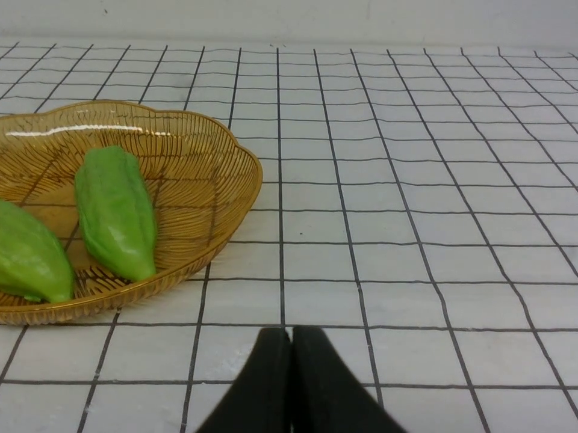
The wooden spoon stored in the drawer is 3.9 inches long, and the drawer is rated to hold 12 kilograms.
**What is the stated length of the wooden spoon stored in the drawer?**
The stated length of the wooden spoon is 3.9 inches.

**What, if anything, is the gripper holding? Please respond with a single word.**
Nothing

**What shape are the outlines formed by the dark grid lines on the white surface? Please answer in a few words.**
Four-sided, like rectangles

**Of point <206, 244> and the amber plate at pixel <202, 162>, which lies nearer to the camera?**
Point <206, 244>

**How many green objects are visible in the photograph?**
There are two green objects visible.

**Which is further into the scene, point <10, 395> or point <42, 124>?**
Point <42, 124>

